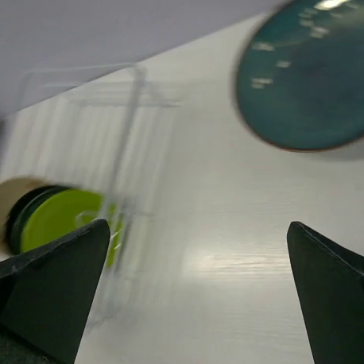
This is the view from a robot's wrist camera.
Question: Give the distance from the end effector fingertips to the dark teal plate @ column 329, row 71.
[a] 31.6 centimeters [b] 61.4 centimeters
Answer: [a]

